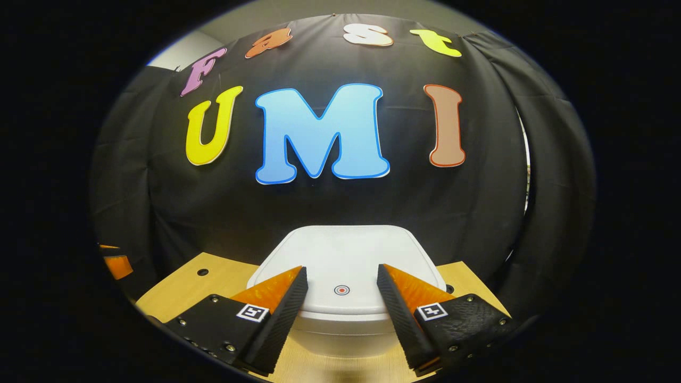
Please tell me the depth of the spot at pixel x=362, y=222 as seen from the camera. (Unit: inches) It's about 18 in away.
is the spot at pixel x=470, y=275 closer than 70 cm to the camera Yes
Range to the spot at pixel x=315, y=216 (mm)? Estimated at 461 mm.
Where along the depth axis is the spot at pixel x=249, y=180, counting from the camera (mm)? Close to 434 mm.
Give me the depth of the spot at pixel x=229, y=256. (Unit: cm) About 54 cm.
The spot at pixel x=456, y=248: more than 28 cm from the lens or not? Yes
